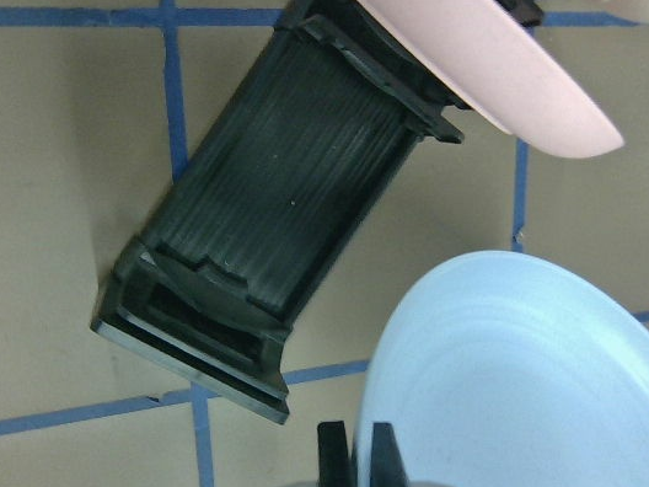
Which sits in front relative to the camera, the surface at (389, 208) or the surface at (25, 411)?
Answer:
the surface at (25, 411)
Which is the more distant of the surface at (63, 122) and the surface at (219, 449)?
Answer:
the surface at (219, 449)
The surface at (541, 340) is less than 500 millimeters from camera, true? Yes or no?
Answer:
yes
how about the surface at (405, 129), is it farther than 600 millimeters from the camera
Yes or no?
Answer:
no
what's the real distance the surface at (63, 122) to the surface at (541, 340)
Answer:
300 millimeters
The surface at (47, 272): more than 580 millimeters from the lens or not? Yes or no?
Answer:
no
